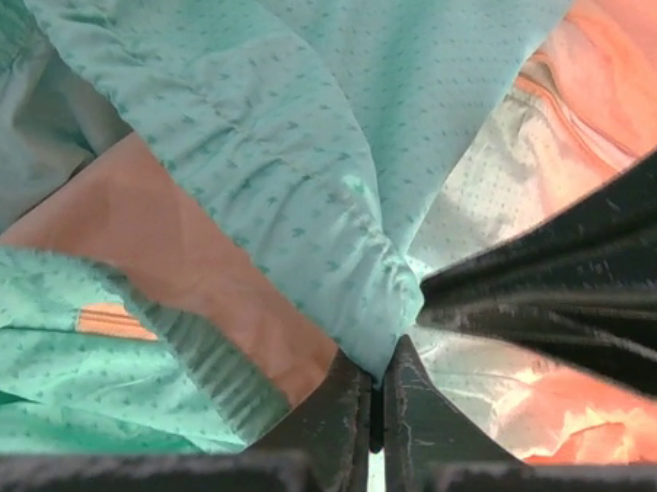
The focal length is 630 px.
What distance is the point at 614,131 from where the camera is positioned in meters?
0.42

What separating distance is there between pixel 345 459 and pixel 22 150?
0.571ft

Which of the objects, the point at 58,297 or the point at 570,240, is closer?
the point at 570,240

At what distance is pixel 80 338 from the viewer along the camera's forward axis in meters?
0.23

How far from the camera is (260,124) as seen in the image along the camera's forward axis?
156 millimetres

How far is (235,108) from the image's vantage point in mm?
160

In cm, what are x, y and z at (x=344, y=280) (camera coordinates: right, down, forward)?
(0.4, 0.7, 13.0)

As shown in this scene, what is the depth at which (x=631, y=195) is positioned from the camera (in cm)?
14.5

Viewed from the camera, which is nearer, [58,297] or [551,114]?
[58,297]

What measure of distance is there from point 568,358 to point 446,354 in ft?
0.53

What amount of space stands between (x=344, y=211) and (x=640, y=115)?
387 millimetres

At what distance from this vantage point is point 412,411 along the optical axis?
93mm

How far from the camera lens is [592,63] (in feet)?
1.29

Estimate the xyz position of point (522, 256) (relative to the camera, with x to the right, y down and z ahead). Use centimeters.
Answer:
(5.2, 0.3, 16.3)

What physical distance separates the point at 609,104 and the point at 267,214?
35.8 cm

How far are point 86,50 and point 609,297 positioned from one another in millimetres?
139

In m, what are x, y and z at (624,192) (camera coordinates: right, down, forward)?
(0.072, -0.013, 0.147)

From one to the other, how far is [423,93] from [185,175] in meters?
0.13

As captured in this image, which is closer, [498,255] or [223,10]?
[498,255]

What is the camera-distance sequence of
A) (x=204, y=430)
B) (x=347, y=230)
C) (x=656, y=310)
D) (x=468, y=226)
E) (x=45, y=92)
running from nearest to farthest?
(x=347, y=230)
(x=656, y=310)
(x=45, y=92)
(x=204, y=430)
(x=468, y=226)

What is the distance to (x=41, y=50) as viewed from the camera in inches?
8.07

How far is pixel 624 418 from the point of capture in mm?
427

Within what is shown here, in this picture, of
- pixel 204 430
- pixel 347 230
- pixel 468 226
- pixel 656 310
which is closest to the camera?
pixel 347 230
